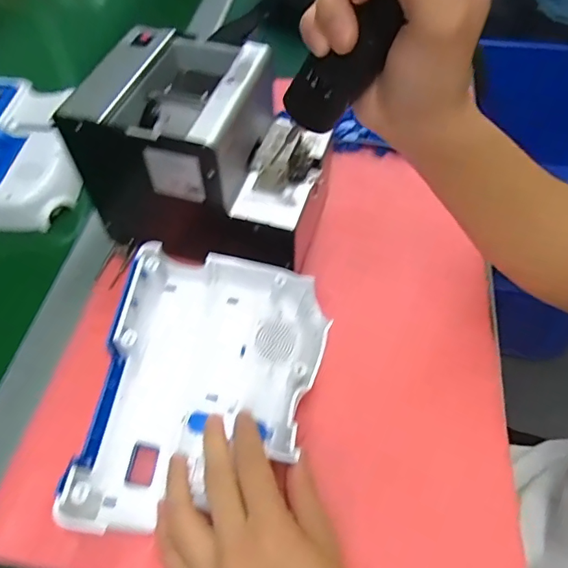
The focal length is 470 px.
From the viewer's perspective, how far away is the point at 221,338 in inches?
14.01

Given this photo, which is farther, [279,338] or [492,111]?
[492,111]

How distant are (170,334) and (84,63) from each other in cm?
161.7

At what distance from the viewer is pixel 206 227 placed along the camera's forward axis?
0.45m

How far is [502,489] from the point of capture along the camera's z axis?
0.33 metres

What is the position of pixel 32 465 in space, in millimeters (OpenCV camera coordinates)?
(-171, 123, 317)

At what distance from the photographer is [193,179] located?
1.085ft

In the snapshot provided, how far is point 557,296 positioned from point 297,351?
0.20 metres

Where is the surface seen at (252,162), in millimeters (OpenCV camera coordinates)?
(-27, -103, 397)

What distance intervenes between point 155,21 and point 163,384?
2.42 m

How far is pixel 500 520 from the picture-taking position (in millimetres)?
320

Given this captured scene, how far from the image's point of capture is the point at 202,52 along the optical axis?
0.39 metres

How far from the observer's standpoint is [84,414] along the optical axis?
0.34 meters

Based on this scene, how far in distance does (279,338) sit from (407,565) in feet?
0.57

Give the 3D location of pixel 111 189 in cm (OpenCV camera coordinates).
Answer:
(-14.7, -8.1, 39.8)

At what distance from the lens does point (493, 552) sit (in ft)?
1.01

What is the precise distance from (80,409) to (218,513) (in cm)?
14.6

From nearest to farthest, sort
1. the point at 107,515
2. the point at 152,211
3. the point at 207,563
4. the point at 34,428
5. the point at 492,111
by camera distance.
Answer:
the point at 207,563 < the point at 107,515 < the point at 34,428 < the point at 152,211 < the point at 492,111

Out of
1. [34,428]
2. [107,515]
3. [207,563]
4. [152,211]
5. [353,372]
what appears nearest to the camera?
[207,563]

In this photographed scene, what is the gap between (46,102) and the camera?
1.744ft

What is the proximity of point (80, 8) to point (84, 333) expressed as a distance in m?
1.68

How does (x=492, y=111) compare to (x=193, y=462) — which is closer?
(x=193, y=462)

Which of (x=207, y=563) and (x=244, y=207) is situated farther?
(x=244, y=207)
